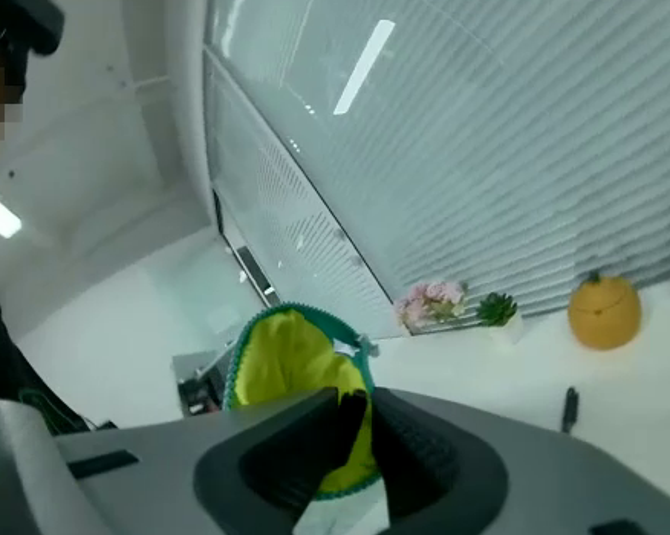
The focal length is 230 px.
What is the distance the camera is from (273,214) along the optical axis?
1097 mm

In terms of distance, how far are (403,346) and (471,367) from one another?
29.3 cm

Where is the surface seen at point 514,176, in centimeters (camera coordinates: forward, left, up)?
(28.9, -27.7, 14.7)

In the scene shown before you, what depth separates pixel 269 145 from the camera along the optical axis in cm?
82.2

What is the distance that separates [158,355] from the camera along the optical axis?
6.356ft

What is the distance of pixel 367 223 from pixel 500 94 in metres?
0.421

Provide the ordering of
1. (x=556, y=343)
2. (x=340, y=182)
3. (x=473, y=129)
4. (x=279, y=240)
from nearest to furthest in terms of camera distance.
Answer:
1. (x=556, y=343)
2. (x=473, y=129)
3. (x=340, y=182)
4. (x=279, y=240)

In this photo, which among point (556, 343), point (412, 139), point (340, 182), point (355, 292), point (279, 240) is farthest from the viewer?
point (279, 240)

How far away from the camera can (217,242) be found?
2567mm

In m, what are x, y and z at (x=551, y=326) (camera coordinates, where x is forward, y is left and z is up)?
(0.272, -0.343, -0.091)

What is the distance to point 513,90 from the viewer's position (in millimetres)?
230

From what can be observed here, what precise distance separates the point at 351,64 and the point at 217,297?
7.995 ft

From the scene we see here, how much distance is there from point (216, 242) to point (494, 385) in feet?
9.335

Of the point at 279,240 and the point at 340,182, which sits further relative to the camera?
the point at 279,240

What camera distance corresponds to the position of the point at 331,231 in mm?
762

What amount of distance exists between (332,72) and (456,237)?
0.468 meters

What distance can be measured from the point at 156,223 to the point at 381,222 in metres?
2.919

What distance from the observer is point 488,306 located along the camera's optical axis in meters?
0.337

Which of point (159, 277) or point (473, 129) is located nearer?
point (473, 129)

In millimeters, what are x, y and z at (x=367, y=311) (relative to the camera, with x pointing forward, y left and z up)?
(795, -115, -154)

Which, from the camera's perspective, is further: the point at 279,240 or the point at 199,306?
the point at 199,306

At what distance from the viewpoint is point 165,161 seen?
237.3 centimetres

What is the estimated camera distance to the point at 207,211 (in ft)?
8.710
